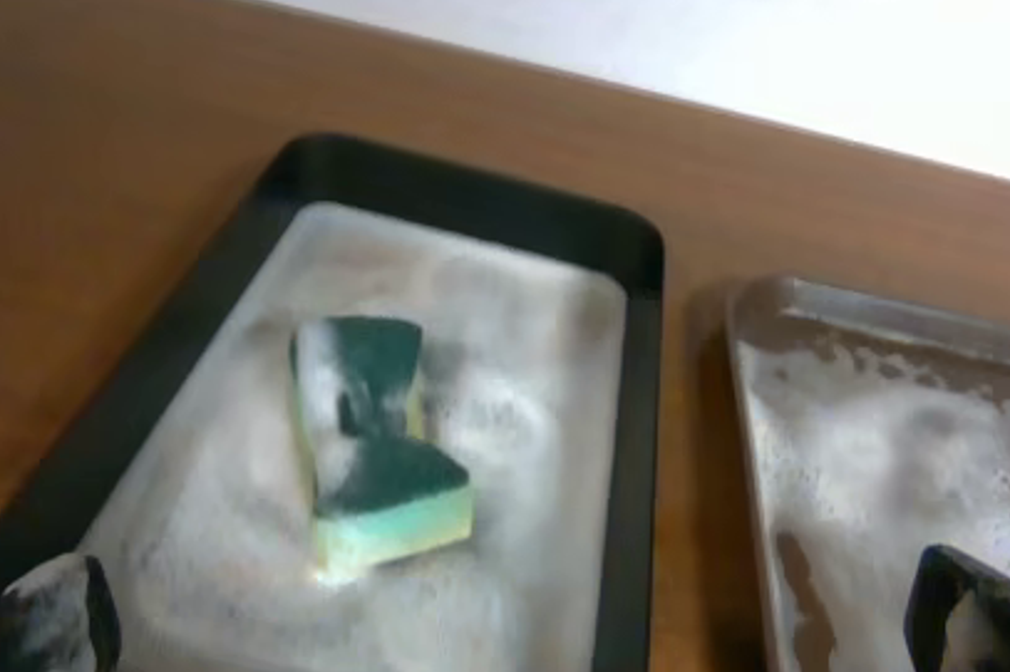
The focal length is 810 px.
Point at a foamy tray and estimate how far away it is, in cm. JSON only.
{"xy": [470, 653], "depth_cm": 26.1}
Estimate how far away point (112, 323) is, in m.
0.339
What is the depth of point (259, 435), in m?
0.307
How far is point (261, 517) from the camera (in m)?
0.282
